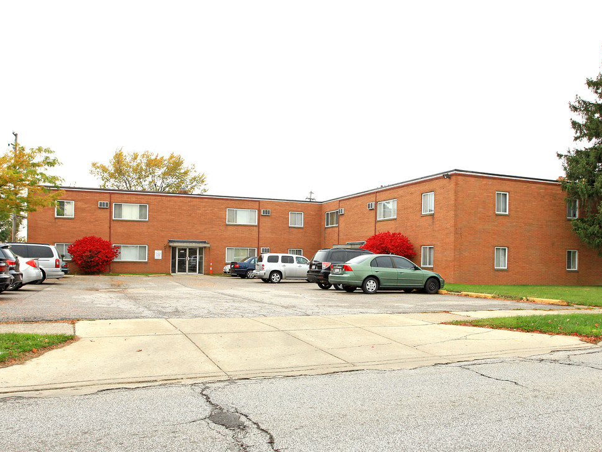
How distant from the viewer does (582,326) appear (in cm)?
1071

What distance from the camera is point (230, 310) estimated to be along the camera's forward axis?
44.1 ft

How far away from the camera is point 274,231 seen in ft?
143

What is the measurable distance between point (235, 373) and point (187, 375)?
2.01ft

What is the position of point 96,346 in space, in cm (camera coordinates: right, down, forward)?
(-318, 188, 849)

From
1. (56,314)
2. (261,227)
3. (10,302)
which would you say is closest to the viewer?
(56,314)

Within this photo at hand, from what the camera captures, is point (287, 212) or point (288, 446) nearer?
point (288, 446)

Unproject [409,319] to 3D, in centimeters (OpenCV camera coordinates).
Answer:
(248, 214, 1218)

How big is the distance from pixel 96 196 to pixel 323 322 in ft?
106

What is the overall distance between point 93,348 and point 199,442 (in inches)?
182

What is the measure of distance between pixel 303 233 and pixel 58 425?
130 feet

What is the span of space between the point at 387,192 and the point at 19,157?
20990 millimetres

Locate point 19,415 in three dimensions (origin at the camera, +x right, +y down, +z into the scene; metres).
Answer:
(-2.65, 1.79, 5.16)

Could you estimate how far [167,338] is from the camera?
9.27 meters

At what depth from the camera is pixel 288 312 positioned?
1330cm

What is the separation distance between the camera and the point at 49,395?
5943 mm

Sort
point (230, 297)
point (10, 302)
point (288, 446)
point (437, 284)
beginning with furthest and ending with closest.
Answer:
point (437, 284)
point (230, 297)
point (10, 302)
point (288, 446)

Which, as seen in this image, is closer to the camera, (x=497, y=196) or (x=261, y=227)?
(x=497, y=196)

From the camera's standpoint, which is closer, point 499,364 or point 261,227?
point 499,364

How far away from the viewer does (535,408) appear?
17.7 feet

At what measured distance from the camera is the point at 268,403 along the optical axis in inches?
221

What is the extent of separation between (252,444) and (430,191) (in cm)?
2727

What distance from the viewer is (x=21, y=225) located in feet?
177
